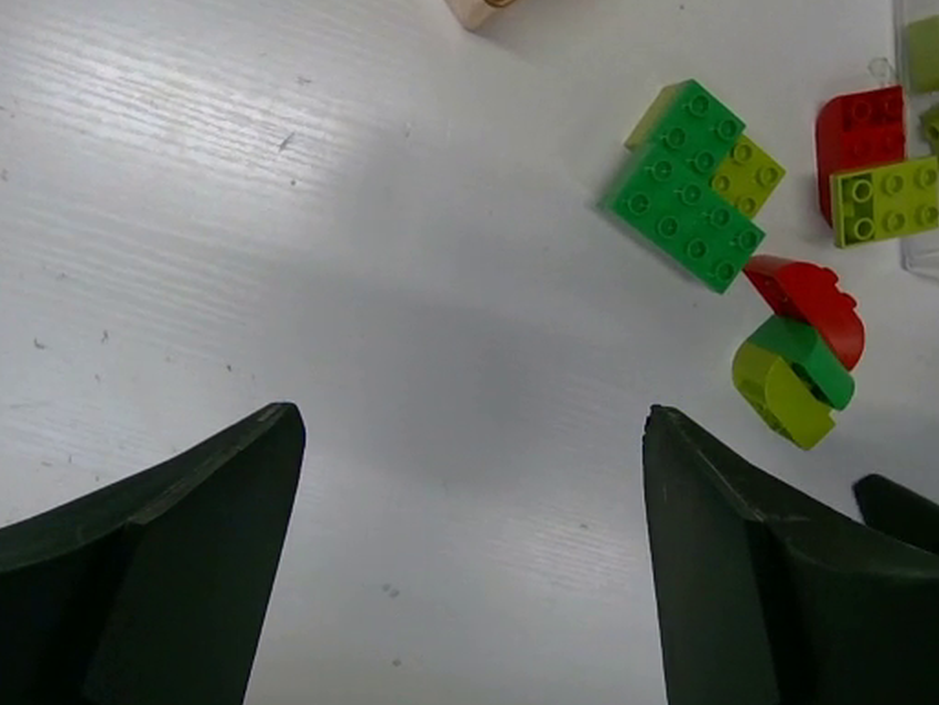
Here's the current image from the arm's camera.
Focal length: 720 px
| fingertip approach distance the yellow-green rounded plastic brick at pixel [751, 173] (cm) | 17 |
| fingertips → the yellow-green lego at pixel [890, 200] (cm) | 25 |
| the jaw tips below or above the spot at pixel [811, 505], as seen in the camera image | above |
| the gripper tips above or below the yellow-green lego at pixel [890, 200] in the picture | below |
